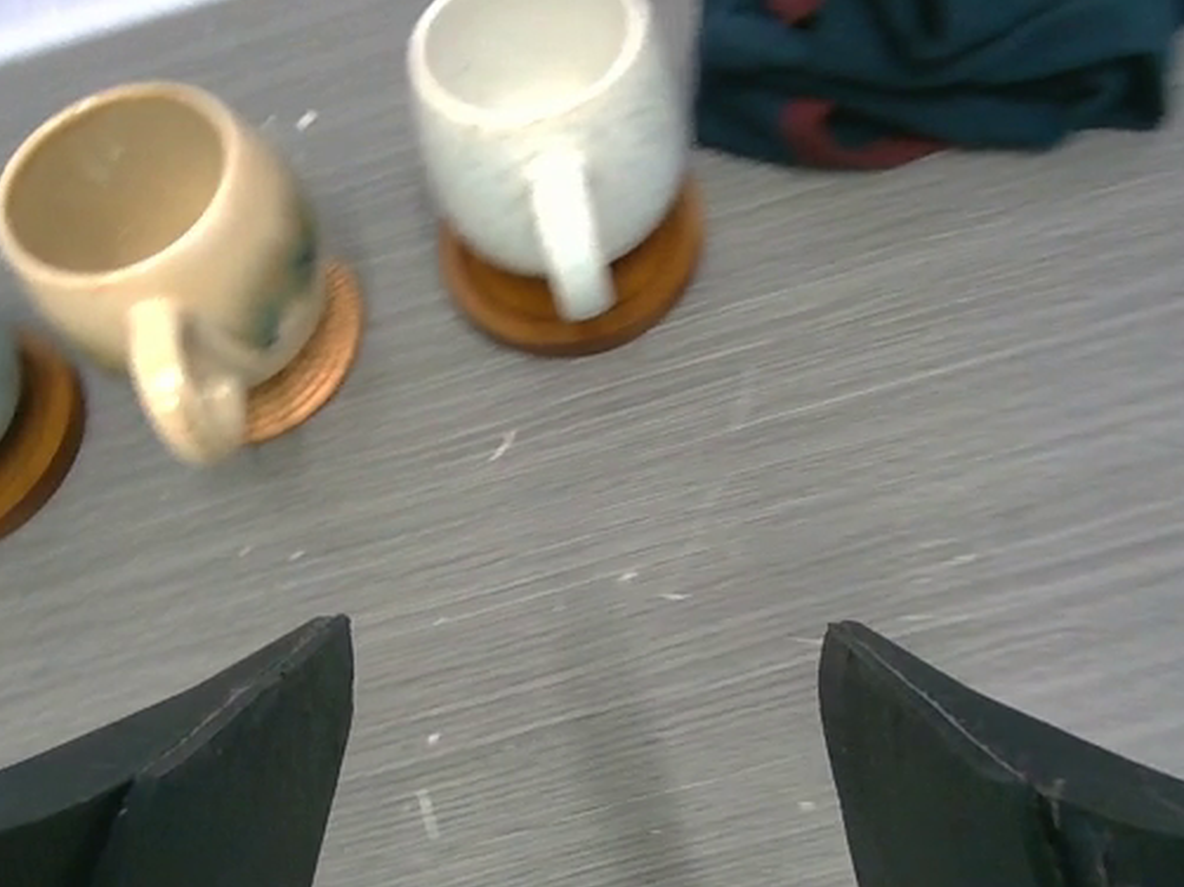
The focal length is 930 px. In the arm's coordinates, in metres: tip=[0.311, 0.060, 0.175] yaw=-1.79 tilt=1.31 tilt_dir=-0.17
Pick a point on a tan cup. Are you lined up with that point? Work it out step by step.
Tan cup: pixel (149, 222)
Where the gripper would land if lowered vertically: (672, 797)
Gap right in the image ≈ -0.183 m
Gap up in the image ≈ 0.202 m
Image right, in the arm's axes = (cos(yaw), sin(yaw)) = (cos(-1.79), sin(-1.79)) = (-0.217, -0.976)
Image up, in the arm's axes = (-sin(yaw), cos(yaw)) = (0.976, -0.217)
Move = gap right × image right + gap up × image up = -0.183 × (-0.217, -0.976) + 0.202 × (0.976, -0.217) = (0.237, 0.135) m
Target = tip + move = (0.311, 0.060) + (0.237, 0.135) = (0.548, 0.195) m
Length of the move = √(0.237² + 0.135²) = 0.273 m
Lined up (within 0.02 m)? 0.273 ≥ 0.02, so no
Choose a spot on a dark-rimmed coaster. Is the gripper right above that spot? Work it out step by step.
Dark-rimmed coaster: pixel (307, 383)
Where the gripper would land if lowered vertically: (672, 797)
Gap right in the image ≈ -0.139 m
Gap up in the image ≈ 0.162 m
Image right, in the arm's axes = (cos(yaw), sin(yaw)) = (cos(-1.79), sin(-1.79)) = (-0.217, -0.976)
Image up, in the arm's axes = (-sin(yaw), cos(yaw)) = (0.976, -0.217)
Move = gap right × image right + gap up × image up = -0.139 × (-0.217, -0.976) + 0.162 × (0.976, -0.217) = (0.188, 0.101) m
Target = tip + move = (0.311, 0.060) + (0.188, 0.101) = (0.499, 0.161) m
Length of the move = √(0.188² + 0.101²) = 0.213 m
Lined up (within 0.02 m)? 0.213 ≥ 0.02, so no
